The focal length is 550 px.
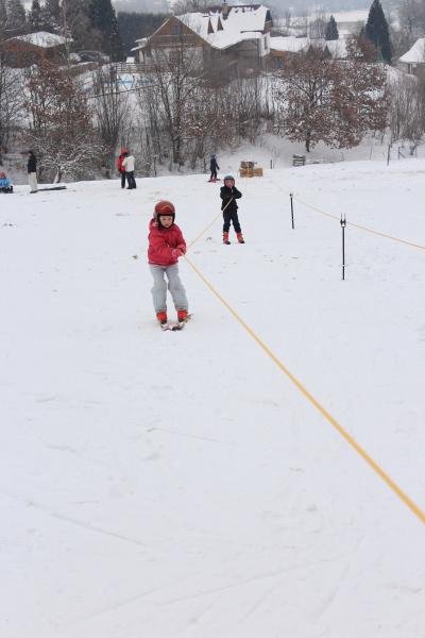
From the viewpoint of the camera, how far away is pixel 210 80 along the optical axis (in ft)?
150

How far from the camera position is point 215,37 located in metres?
60.2

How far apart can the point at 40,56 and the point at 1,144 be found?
707cm

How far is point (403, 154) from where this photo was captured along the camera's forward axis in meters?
47.1

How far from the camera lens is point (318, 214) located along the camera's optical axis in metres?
17.7

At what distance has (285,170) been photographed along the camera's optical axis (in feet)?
96.5

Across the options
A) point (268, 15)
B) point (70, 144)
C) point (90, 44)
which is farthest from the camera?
point (268, 15)

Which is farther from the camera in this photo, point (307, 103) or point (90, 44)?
point (90, 44)

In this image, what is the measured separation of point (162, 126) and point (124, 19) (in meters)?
39.1

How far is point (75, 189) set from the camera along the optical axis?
24781mm

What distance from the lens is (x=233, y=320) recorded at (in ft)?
26.1

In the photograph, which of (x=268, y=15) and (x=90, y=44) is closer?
(x=90, y=44)

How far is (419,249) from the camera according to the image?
12047 millimetres

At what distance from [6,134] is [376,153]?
30.5 meters

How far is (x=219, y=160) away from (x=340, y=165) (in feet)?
57.9

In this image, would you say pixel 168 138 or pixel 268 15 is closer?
pixel 168 138

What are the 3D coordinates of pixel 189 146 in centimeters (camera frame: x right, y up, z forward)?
(-186, 1408, 4512)

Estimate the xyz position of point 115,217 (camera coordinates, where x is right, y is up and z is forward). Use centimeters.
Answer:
(-328, 342, 1866)

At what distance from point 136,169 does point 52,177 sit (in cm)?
730

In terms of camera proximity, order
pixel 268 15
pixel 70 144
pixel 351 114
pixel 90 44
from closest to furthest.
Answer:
pixel 70 144 < pixel 351 114 < pixel 90 44 < pixel 268 15

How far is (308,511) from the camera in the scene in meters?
3.62

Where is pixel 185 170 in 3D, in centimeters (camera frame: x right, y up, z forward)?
(-223, 1218, 4547)

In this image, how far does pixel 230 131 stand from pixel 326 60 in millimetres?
9522
